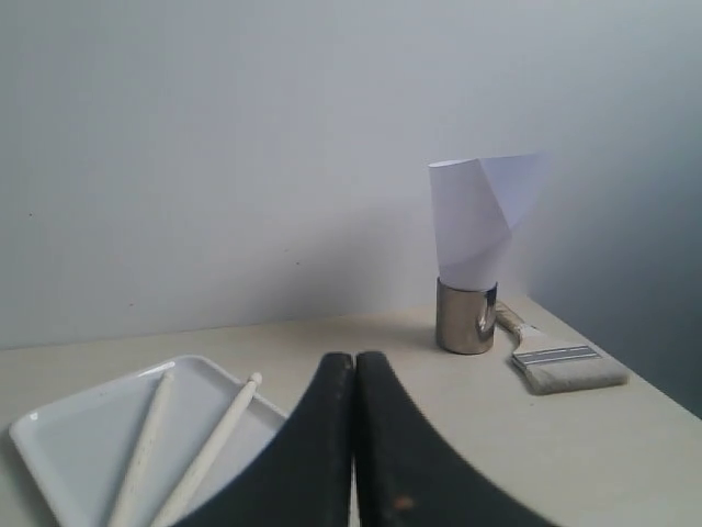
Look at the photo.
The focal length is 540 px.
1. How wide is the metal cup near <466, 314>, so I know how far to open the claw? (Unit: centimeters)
Around 6.8 cm across.
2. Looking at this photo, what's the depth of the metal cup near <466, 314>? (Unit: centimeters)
The camera is 60.9 cm from the metal cup near <466, 314>.
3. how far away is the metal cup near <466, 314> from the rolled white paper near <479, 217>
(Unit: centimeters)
Looks like 12.4 cm.
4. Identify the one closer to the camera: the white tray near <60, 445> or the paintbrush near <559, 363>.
The white tray is in front.
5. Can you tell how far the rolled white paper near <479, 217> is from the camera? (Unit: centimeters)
That's 54.4 cm.
